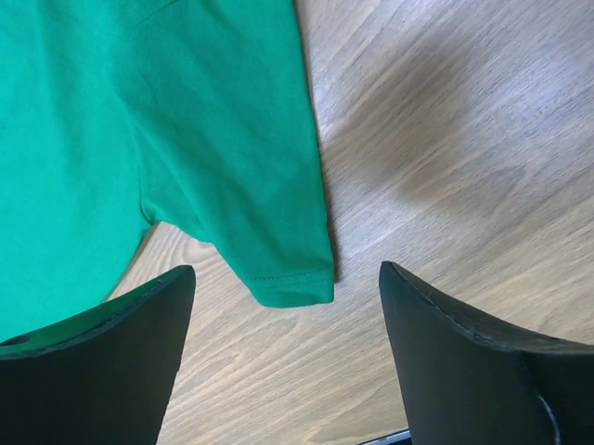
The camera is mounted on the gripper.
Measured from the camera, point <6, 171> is 24.8 cm away.
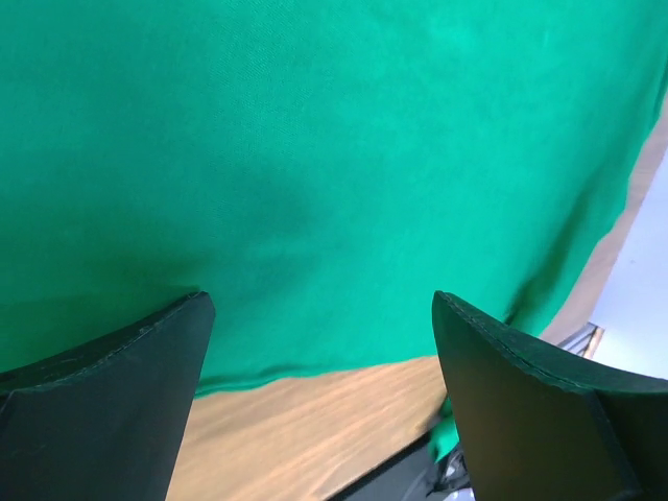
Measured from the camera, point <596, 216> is 40.4 cm away.
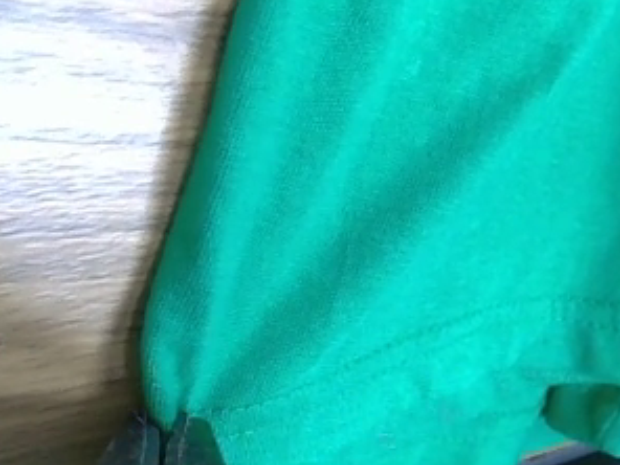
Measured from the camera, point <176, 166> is 12.9 cm away.
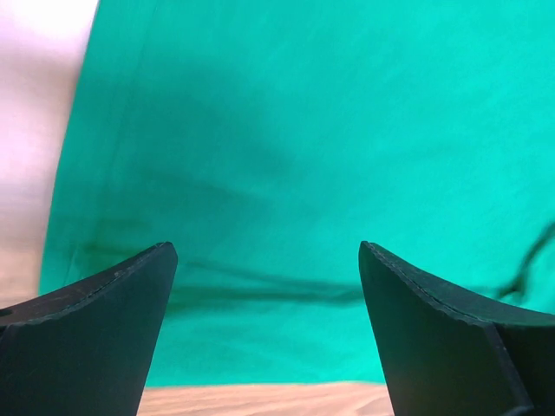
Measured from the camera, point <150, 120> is 15.5 cm away.
